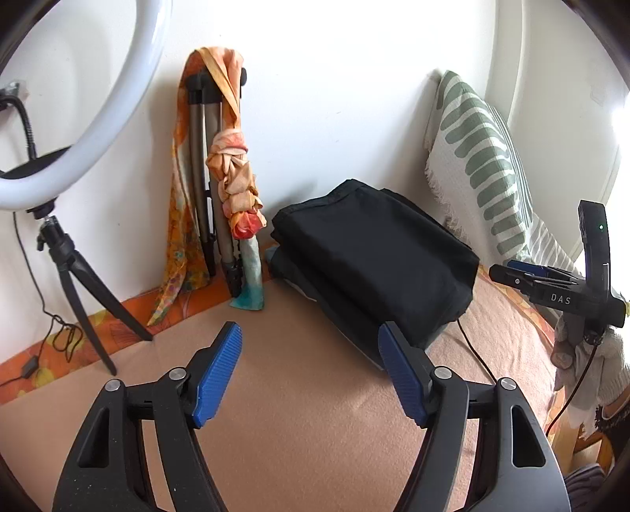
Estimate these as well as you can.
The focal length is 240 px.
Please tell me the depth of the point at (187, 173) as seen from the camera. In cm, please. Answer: 25.1 cm
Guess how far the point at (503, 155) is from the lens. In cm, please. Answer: 46.1 cm
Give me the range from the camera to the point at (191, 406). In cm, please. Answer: 5.9 cm
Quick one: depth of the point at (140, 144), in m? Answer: 0.214 m
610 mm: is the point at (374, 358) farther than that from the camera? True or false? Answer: false
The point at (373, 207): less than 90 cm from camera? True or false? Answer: true
